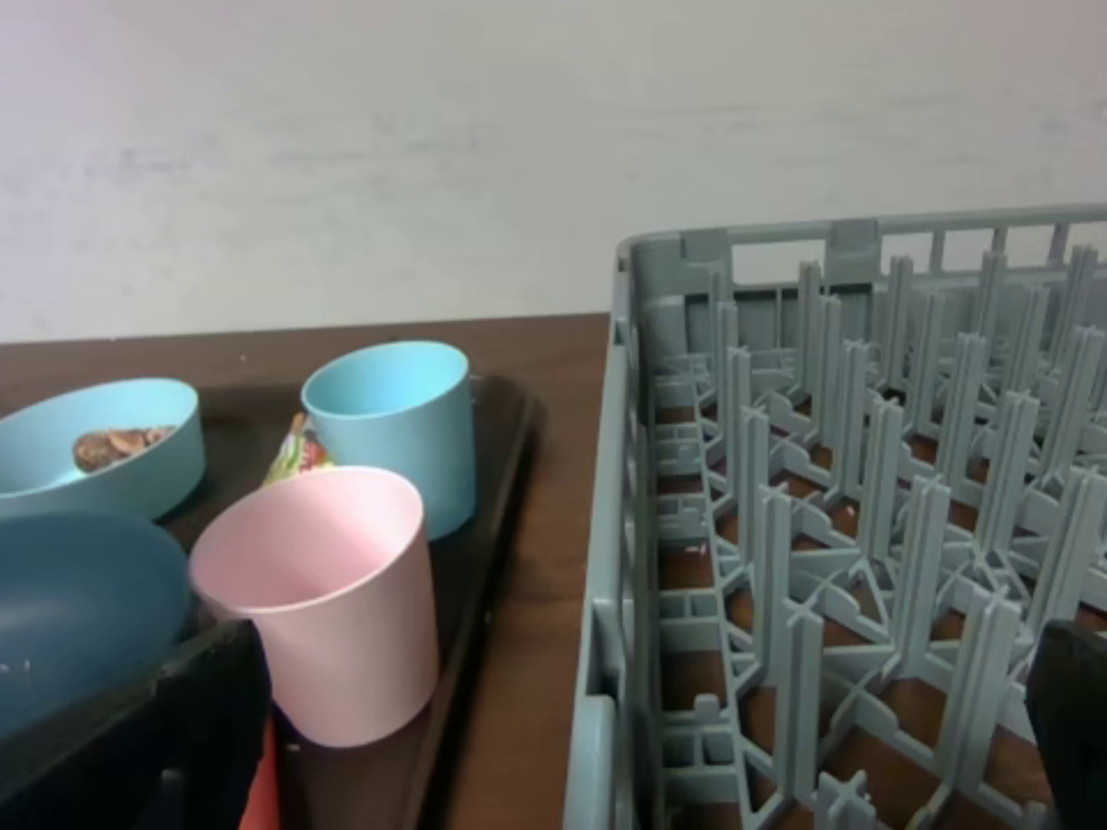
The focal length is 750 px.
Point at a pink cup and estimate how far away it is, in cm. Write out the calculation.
Position in the image: (307, 563)
Edges: (269, 487), (423, 703)
Size in the image = sqrt((423 - 269)^2 + (703 - 487)^2) = 265 px
Actual size ≈ 9.9 cm
Depth = focal length * actual size / size in the image = 750 * 9.9 / 265 = 28.0 cm
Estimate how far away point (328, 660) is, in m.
0.243
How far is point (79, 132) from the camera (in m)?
0.571
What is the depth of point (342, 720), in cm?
26.3
